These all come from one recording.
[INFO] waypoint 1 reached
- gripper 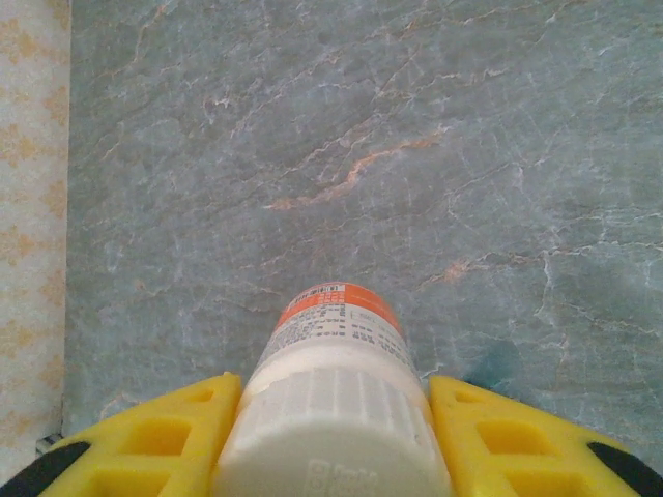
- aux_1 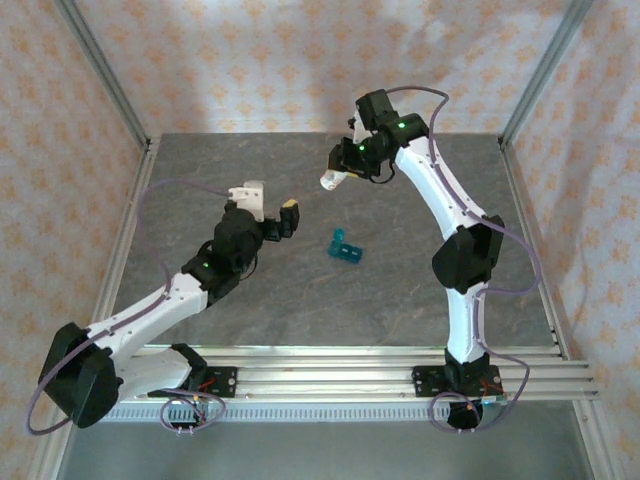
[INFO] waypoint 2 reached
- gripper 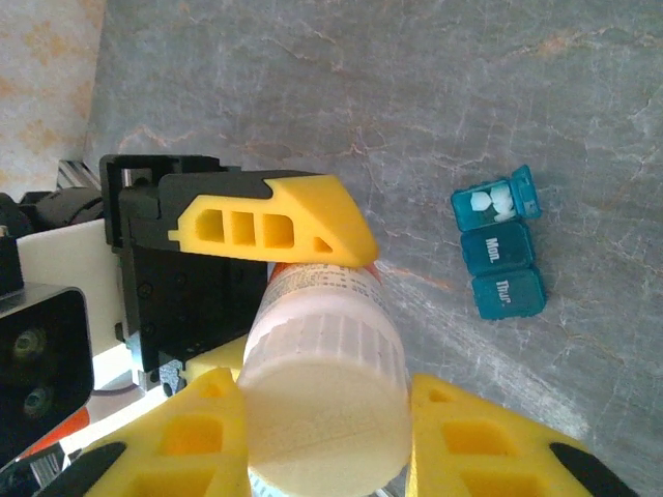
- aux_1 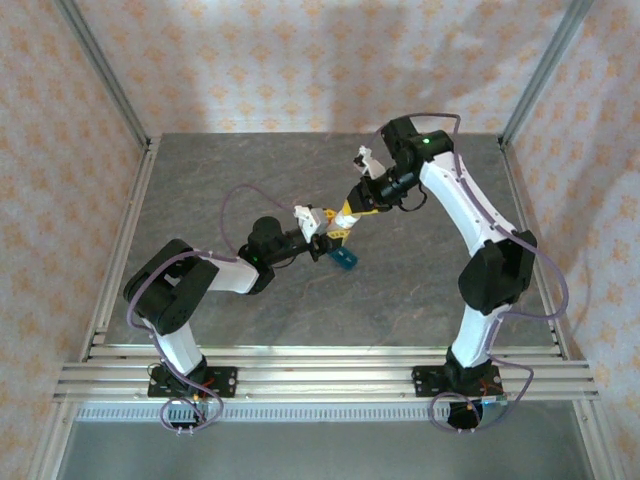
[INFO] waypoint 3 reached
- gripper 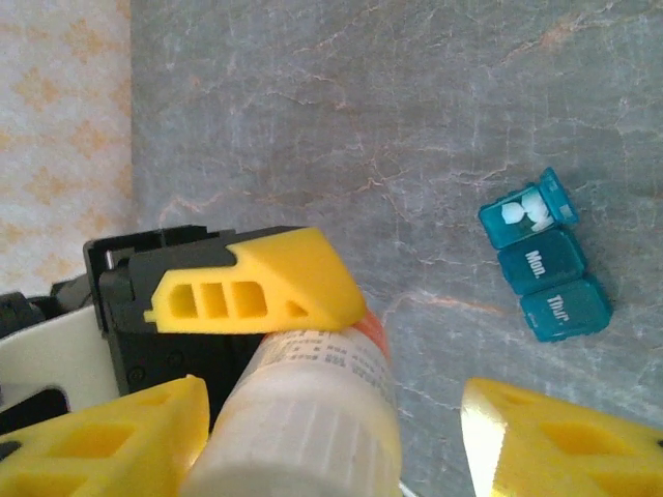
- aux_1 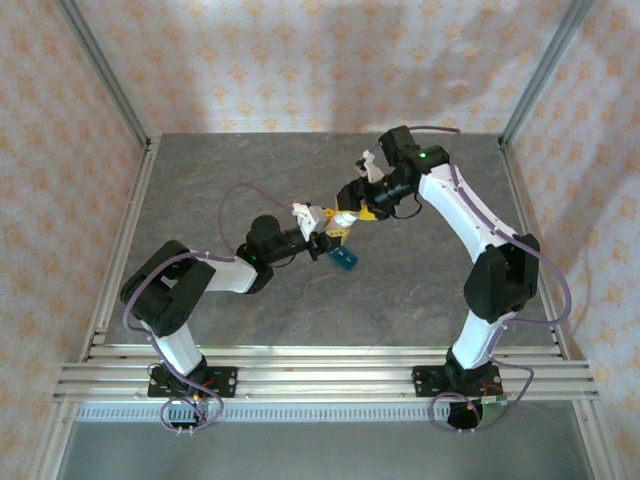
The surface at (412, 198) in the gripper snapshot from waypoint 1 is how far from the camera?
Estimated at 0.311 m.
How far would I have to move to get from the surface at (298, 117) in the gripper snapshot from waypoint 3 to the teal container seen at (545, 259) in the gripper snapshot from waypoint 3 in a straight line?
Roughly 0.237 m in a straight line.
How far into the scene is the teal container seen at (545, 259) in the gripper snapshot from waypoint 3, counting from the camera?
Estimated at 0.222 m.
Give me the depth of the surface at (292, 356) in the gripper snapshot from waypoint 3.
I'd say 0.094 m.
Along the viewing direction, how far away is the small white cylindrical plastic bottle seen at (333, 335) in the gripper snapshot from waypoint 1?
Around 0.089 m.
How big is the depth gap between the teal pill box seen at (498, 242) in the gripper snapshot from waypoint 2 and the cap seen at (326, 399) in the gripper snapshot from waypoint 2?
It's 0.169 m farther away.
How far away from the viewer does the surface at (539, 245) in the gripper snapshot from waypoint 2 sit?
About 0.257 m.
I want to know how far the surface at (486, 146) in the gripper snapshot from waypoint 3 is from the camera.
Approximately 0.255 m.
